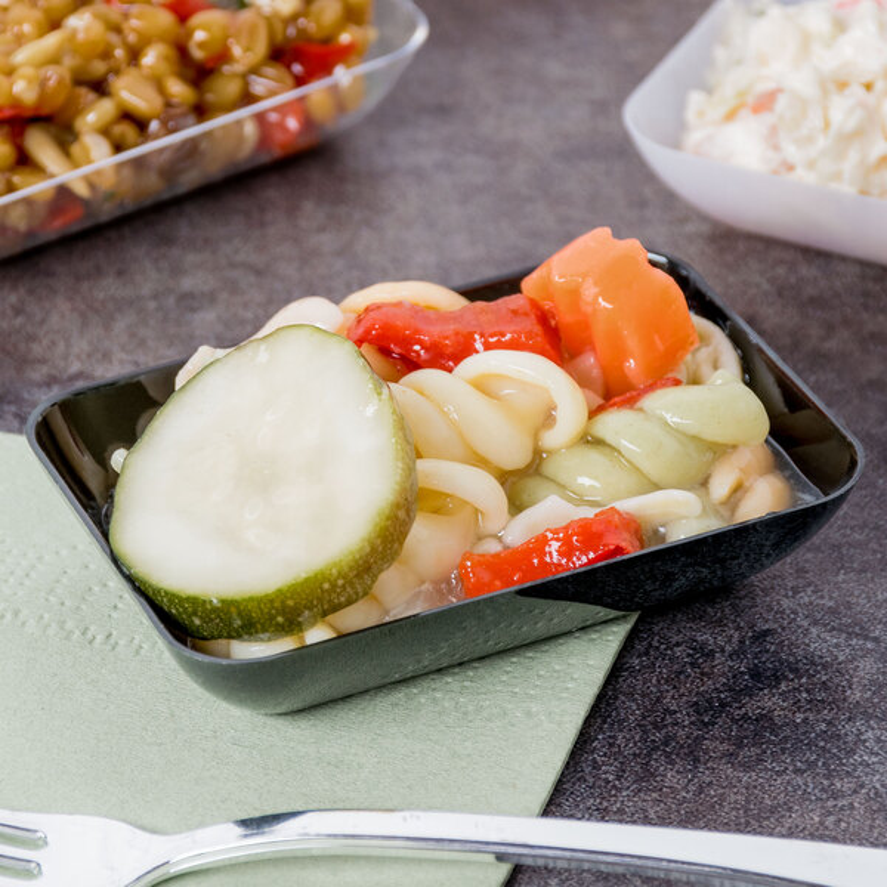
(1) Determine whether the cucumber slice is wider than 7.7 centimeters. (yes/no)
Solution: no
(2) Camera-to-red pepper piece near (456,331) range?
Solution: The red pepper piece near (456,331) sits 27.1 centimeters from the camera.
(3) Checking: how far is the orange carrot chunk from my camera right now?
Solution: The camera depth at the orange carrot chunk is 26.8 centimeters.
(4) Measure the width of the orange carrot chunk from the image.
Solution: To fit around the orange carrot chunk, the fingers should spread 1.6 centimeters.
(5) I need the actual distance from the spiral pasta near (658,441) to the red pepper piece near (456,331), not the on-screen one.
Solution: The spiral pasta near (658,441) and the red pepper piece near (456,331) sit about 3.2 centimeters from each other.
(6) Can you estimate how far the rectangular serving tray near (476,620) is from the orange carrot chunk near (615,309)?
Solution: From the orange carrot chunk near (615,309) to the rectangular serving tray near (476,620) it is 5.0 centimeters.
